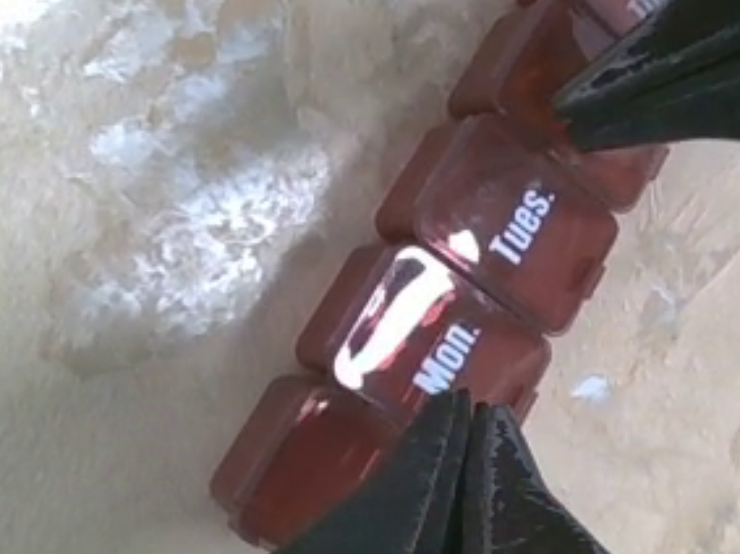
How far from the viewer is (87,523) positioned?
0.180 meters

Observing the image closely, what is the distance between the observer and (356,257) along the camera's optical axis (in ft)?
0.629

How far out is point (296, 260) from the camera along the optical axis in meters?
0.194

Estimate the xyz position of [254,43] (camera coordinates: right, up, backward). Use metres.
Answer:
(-0.020, 0.042, -0.189)

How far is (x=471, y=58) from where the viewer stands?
0.207 meters

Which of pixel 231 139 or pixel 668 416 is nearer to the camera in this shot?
pixel 231 139

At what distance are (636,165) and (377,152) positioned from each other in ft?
0.165

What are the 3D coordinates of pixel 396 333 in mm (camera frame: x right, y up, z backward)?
(5, -10, -179)

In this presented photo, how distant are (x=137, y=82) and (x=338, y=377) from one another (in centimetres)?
6.1

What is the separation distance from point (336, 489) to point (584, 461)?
7.4cm

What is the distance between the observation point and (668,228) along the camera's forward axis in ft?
0.753

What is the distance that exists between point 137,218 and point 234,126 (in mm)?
24

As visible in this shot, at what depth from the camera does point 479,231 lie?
0.183 m

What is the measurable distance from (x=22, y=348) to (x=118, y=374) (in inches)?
0.63

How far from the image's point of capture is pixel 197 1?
185 mm

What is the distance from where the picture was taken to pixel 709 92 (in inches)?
5.50

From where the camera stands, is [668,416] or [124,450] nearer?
[124,450]

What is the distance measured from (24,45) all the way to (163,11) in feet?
0.076

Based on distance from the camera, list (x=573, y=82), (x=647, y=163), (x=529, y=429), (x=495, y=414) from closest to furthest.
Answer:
(x=495, y=414)
(x=573, y=82)
(x=647, y=163)
(x=529, y=429)

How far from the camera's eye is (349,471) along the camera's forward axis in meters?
0.171

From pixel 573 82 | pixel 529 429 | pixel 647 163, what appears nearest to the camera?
pixel 573 82

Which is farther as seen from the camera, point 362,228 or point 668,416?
point 668,416

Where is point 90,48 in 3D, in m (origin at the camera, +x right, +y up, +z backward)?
(-0.046, 0.038, -0.178)
